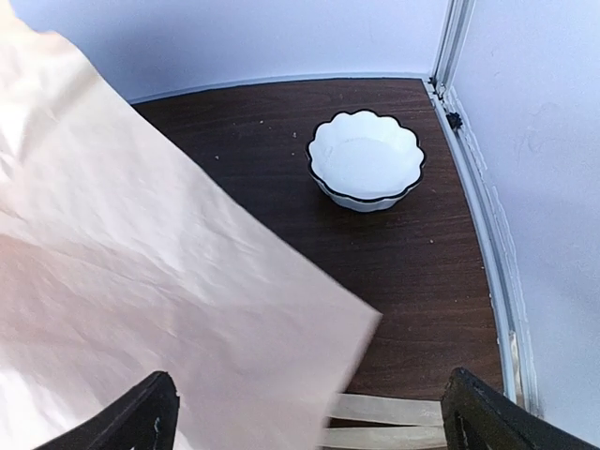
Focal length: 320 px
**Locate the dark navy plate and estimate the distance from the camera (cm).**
Not in this picture

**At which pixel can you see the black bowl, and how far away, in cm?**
No black bowl in this image

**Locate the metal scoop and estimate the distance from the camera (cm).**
Not visible

